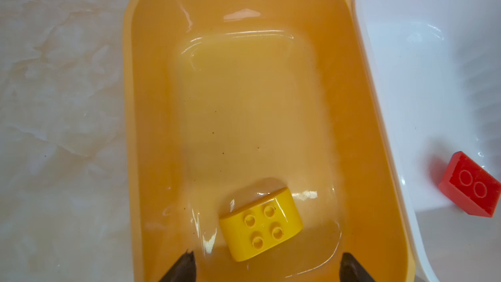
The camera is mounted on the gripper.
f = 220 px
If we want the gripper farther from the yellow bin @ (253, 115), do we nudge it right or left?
right

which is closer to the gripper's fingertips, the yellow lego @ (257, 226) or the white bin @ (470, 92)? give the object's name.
yellow lego

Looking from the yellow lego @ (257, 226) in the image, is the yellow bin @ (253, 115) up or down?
up

